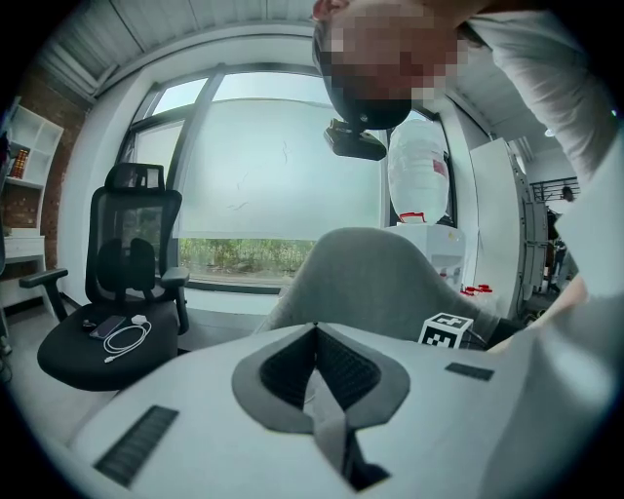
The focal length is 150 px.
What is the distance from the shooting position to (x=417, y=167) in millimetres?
448

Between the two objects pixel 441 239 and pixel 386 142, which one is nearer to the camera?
pixel 441 239

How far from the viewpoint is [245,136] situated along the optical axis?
2.935ft

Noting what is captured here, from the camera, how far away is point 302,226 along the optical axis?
1007 mm

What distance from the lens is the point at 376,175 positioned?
3.492 feet

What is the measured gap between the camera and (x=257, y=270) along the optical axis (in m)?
1.004

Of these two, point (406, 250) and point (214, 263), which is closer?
point (406, 250)

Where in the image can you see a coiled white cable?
(128,338)

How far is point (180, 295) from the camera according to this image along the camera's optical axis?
1.339ft

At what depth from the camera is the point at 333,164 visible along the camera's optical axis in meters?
1.008

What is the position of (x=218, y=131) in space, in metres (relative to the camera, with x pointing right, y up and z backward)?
(-0.744, 0.956, -0.855)

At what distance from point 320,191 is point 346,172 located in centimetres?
27.0

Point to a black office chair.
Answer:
(121,283)

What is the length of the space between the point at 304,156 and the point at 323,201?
1.218ft

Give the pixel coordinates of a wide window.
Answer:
(279, 174)

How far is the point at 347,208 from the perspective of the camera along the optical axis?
104.6 cm

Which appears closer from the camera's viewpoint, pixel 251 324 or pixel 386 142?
pixel 251 324

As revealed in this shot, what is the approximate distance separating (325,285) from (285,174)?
94.8cm

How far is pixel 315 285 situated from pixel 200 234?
1.049 m

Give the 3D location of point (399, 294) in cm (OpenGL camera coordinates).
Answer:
(18.9, -9.6, -28.5)
